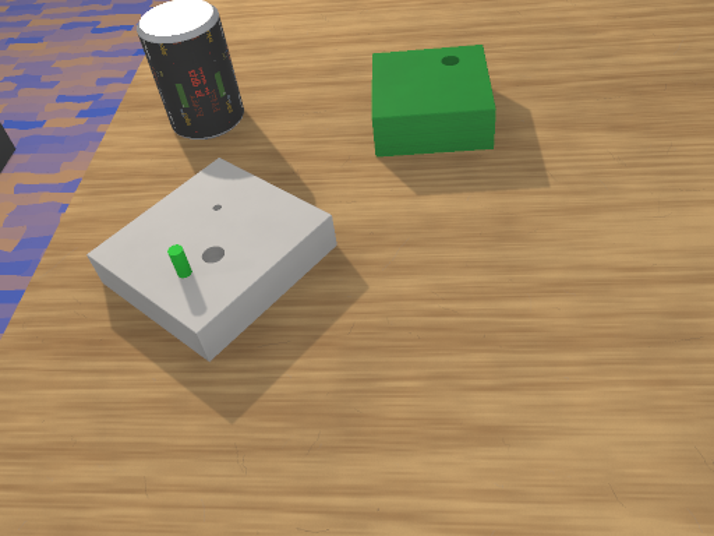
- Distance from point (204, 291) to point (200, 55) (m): 0.236
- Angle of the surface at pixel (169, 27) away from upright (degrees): 90
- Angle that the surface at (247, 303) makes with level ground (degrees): 90
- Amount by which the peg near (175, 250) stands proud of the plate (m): 0.024
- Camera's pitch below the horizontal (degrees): 47
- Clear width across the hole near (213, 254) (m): 0.017
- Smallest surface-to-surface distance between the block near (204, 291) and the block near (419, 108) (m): 0.104
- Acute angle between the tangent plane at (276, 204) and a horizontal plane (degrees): 0
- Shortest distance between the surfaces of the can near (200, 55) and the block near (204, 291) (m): 0.075
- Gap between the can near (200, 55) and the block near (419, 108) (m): 0.132
